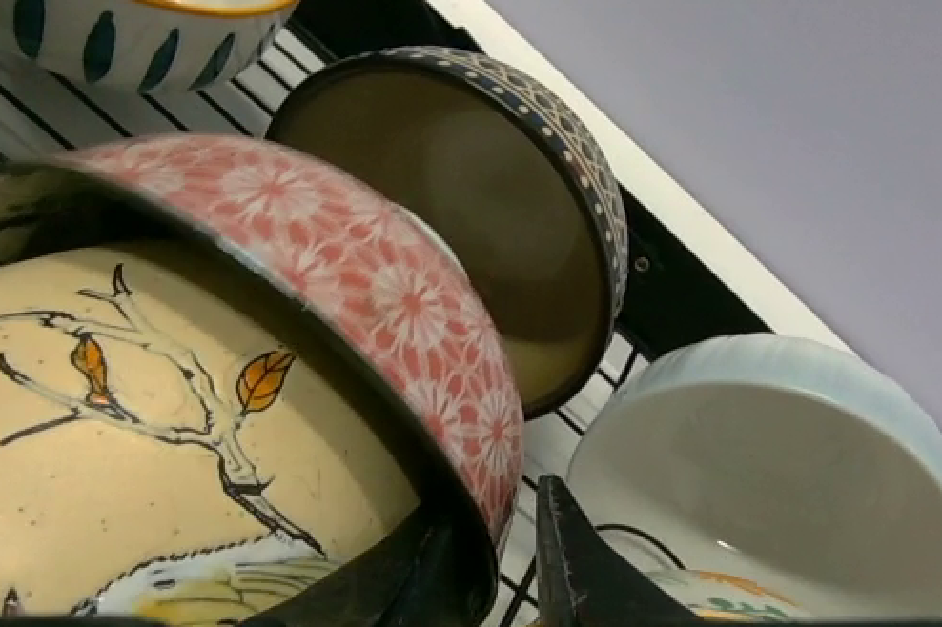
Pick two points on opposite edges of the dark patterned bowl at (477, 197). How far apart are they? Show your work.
Physical size ≈ 9.3 cm
Edges: (357, 56), (613, 333)
Size in the image = sqrt((613 - 357)^2 + (333 - 56)^2) = 377 px
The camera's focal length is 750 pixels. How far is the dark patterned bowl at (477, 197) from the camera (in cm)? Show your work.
Distance = focal length * physical size / size in the image = 750 * 9.3 / 377 = 18.5 cm
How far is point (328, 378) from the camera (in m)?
0.108
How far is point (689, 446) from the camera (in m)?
0.211
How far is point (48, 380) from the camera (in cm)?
8.7
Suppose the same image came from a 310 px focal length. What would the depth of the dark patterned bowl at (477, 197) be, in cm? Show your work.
Distance = focal length * physical size / size in the image = 310 * 9.3 / 377 = 7.6 cm
